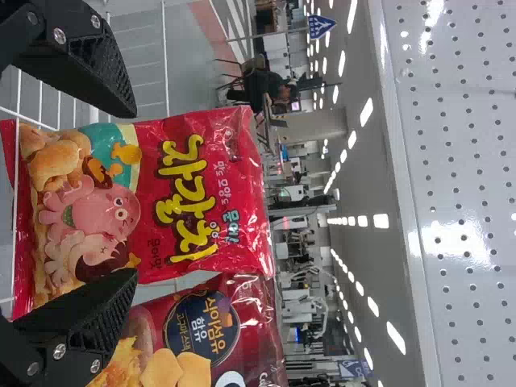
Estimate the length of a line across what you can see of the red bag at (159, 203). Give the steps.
True size ~ 22.1 cm
Opposite edges: (17, 221), (263, 190)
Apparent size = sqrt((263 - 17)**2 + (221 - 190)**2) = 248 px
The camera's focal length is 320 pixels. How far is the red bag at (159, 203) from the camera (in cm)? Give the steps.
Distance = focal length * true size / apparent size = 320 * 22.1 / 248 = 28.5 cm
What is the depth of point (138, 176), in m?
0.29
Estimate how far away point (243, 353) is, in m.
0.30
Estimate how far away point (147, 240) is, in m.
0.28
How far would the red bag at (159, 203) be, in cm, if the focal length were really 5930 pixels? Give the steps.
Distance = focal length * true size / apparent size = 5930 * 22.1 / 248 = 528.4 cm
